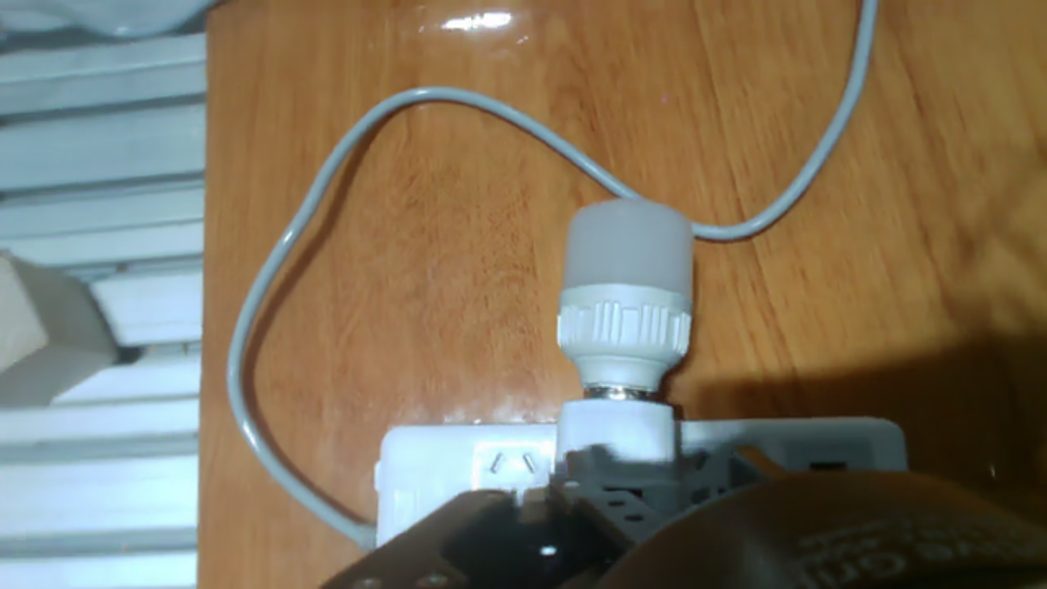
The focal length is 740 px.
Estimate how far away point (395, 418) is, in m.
0.346
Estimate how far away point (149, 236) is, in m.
0.379
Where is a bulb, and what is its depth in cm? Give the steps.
Pixel: (624, 328)
Opposite edges: (623, 396), (627, 200)
Size in the image = √((627 − 623)² + (396 − 200)²) = 196 px
Real size ≈ 6.9 cm
Distance from the camera = focal length × real size / size in the image = 740 × 6.9 / 196 = 26.1 cm
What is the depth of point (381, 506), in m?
0.307
